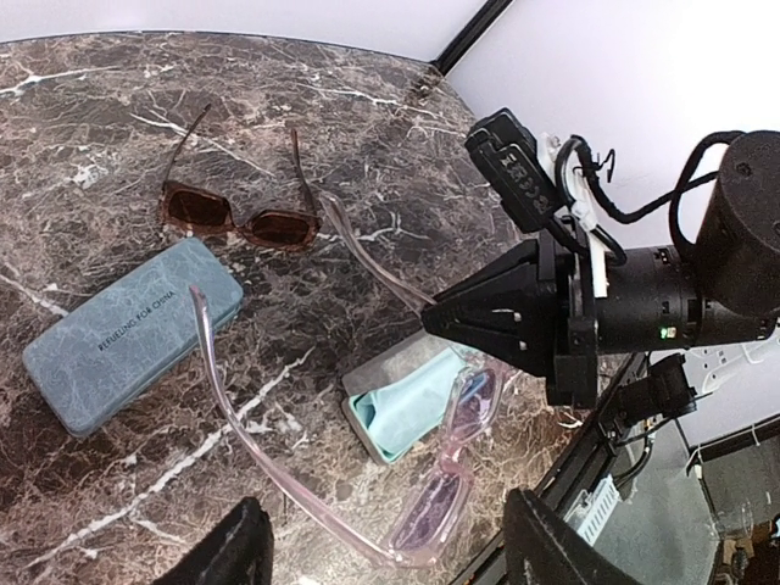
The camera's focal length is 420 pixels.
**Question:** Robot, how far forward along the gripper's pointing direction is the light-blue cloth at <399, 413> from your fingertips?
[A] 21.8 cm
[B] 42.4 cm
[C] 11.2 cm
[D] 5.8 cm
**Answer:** A

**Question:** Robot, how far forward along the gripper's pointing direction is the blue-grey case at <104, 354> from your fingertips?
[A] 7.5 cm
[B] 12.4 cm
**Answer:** B

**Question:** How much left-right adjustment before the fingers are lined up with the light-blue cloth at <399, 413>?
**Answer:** Right by 1.3 cm.

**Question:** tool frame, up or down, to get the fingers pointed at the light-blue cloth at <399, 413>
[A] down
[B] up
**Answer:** A

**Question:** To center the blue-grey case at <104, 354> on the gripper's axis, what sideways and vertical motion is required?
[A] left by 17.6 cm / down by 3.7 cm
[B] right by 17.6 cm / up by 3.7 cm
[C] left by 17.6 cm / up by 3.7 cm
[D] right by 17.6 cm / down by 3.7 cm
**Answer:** A

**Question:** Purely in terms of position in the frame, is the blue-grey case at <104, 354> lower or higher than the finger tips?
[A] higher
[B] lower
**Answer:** A

